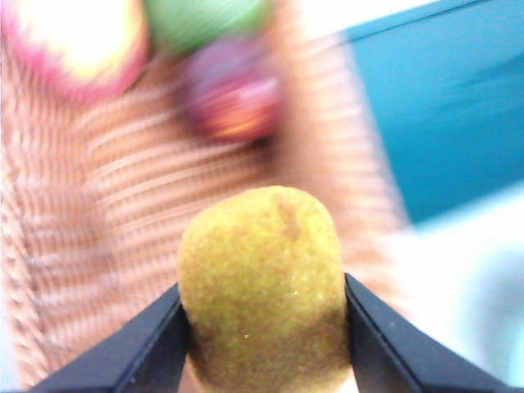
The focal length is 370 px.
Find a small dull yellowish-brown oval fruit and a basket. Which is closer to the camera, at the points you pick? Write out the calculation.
Small dull yellowish-brown oval fruit: pixel (263, 295), depth ≈ 9.1 cm
Basket: pixel (106, 180), depth ≈ 24.5 cm
Comparison: 9.1 < 24.5
Closer to the camera: small dull yellowish-brown oval fruit
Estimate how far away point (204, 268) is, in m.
0.096
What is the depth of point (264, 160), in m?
0.253
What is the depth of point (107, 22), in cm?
19.8
